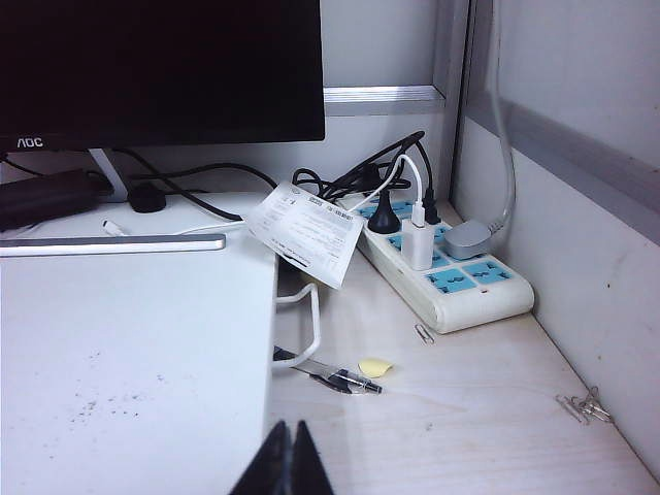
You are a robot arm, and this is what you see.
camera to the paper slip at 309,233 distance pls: 45.9 cm
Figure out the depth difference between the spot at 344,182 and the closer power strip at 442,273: 18.0 cm
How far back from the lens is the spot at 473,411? 33.7 cm
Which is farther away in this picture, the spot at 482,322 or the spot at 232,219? The spot at 232,219
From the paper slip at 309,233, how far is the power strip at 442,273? 13.3 cm
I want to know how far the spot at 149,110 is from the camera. 42.9 cm
